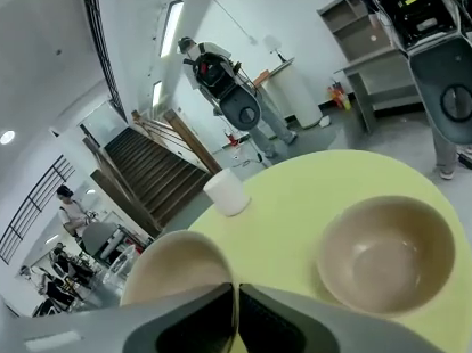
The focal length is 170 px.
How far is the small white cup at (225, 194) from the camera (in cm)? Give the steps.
True span ≈ 8.1 cm
Edges: (213, 203), (242, 184)
Apparent span = sqrt((242 - 213)^2 + (203 - 184)^2) = 35 px
Depth = focal length * true span / apparent span = 170 * 8.1 / 35 = 39.3 cm
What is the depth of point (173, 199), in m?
2.789
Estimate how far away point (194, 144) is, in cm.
254.6
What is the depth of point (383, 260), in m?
0.137
